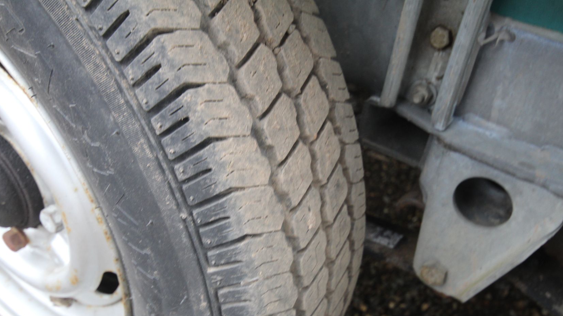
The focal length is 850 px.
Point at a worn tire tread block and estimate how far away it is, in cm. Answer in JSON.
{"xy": [175, 65], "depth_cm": 40.4}
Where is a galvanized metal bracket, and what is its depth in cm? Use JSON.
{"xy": [472, 241], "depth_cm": 51.0}
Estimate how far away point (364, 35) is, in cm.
50.2
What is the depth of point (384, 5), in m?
0.481
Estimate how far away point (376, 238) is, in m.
0.593
